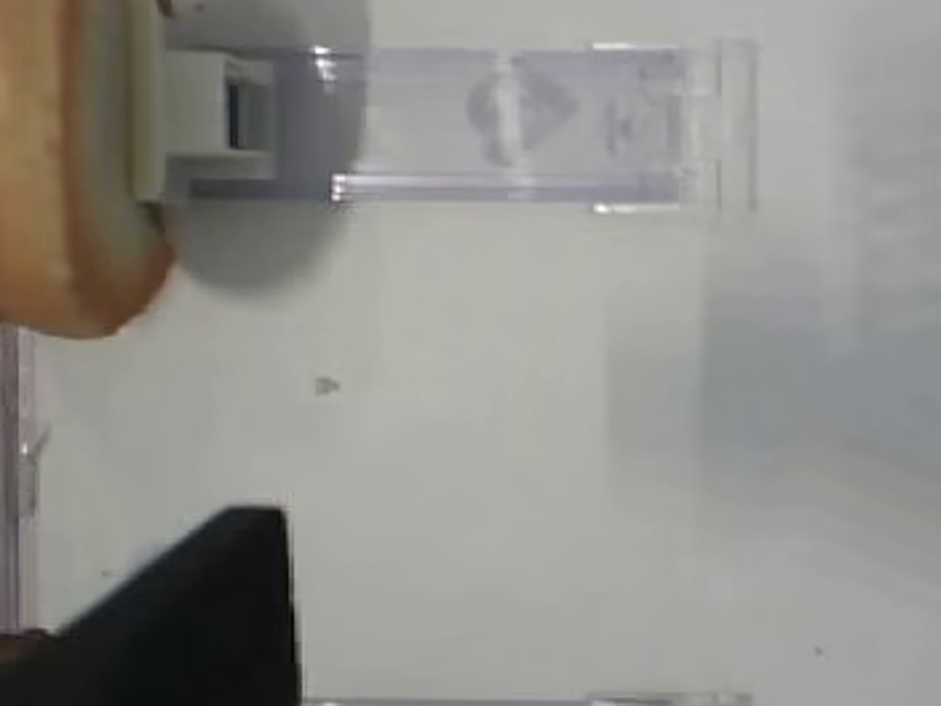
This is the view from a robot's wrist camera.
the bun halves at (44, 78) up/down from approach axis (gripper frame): up: 29 mm
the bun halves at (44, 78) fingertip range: 136 mm
